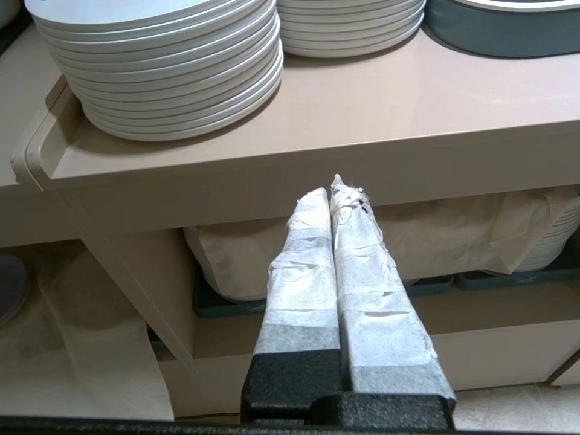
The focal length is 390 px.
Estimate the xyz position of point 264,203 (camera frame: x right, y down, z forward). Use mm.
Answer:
(-27, -15, 427)

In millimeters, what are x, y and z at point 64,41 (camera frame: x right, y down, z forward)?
(-189, -148, 327)

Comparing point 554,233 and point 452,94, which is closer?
point 452,94

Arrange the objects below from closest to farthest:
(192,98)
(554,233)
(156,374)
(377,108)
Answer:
(192,98) < (377,108) < (554,233) < (156,374)

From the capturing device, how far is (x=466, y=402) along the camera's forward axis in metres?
0.980

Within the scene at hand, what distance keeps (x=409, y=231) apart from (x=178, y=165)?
40.4cm

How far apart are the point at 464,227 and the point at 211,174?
1.463 feet

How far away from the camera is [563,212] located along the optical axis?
608 millimetres

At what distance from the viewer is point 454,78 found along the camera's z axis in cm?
42.9

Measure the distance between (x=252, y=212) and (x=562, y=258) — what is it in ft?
2.233

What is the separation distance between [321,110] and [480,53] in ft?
0.705

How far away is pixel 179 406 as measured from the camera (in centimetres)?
92.0

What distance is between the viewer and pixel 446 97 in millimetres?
407

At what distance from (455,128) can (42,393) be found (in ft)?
2.768

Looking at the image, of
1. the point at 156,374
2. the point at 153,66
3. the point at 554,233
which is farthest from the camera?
the point at 156,374

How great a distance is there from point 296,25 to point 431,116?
7.59 inches

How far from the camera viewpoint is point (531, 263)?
71.6 cm

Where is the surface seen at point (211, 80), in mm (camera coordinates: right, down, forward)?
(-73, -128, 363)

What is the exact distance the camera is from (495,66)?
1.435ft

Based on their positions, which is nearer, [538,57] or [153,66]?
[153,66]

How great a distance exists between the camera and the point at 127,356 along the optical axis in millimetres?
729

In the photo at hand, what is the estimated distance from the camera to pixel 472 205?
624 mm

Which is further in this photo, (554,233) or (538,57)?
(554,233)
